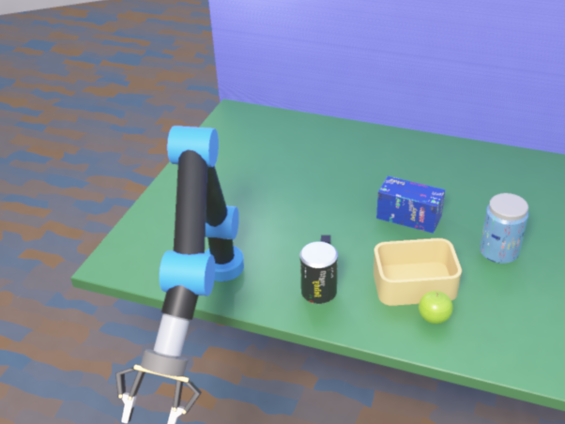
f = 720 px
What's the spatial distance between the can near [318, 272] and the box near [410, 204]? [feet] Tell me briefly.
Straight line: 1 foot.
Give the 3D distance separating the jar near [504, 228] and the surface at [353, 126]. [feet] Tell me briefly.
Around 2 feet, point to point.
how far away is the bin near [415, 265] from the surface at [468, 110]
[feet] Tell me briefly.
2 feet or so.
